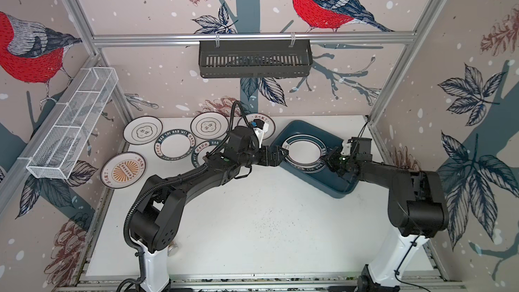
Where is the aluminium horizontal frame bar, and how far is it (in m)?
(96, 38), 0.935 m
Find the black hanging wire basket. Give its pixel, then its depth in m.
(217, 59), 0.953 m
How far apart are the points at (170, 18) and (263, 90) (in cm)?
48.3
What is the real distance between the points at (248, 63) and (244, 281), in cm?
81.2
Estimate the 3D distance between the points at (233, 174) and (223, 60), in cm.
46.9
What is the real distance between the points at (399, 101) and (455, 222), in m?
0.497
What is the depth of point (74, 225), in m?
0.863
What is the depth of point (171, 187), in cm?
52.8
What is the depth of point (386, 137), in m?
1.159
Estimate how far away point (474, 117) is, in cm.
70.9
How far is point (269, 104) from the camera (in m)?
1.211
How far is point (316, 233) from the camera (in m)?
0.878
